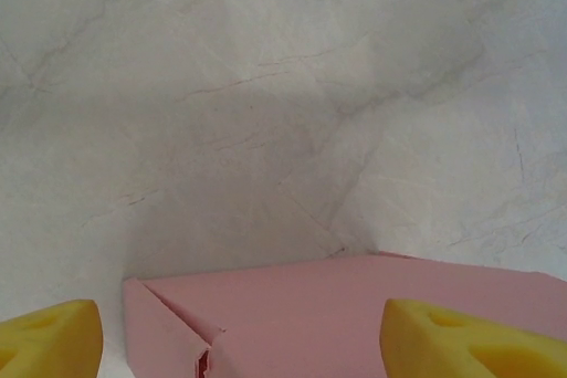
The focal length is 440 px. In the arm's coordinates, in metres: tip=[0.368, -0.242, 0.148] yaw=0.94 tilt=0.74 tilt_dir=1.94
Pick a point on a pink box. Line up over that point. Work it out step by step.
Pink box: pixel (271, 345)
Where the gripper would land: (119, 271)
Gap right in the image ≈ 0.020 m
Gap up in the image ≈ -0.012 m
Image right, in the arm's axes = (cos(yaw), sin(yaw)) = (cos(0.94), sin(0.94)) = (0.590, 0.808)
Image up, in the arm's axes = (-sin(yaw), cos(yaw)) = (-0.808, 0.590)
Move = gap right × image right + gap up × image up = 0.020 × (0.590, 0.808) + (-0.012) × (-0.808, 0.590) = (0.021, 0.009) m
Target = tip + move = (0.368, -0.242) + (0.021, 0.009) = (0.389, -0.233) m
Distance to move = √(0.021² + 0.009²) = 0.023 m
Lined up before moving (within 0.02 m)? 0.023 ≥ 0.02, so no
